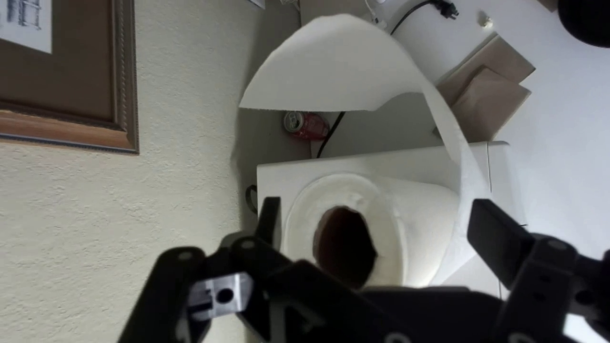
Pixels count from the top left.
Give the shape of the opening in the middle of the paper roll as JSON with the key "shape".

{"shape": "round"}

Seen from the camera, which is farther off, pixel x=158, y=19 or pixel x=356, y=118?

Pixel x=356, y=118

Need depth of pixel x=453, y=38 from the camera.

About 74.8 cm

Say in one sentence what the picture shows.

A dark gripper is positioned at a partly unwound white paper roll, with a textured wall and a framed picture to the left and a red can in the background.

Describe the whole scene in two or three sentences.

A white paper roll with a brown core sits near the dark jaws of a gripper, and its loose end curls up and over. Behind it are a red can, a black cord and some flat brownish items on a white surface. A pale textured wall with a brown picture frame fills the left side.

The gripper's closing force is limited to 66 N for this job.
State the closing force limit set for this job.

The closing force limit is 66 N.

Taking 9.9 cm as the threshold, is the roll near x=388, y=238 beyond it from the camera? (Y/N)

Y

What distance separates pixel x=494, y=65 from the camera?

About 70.1 cm

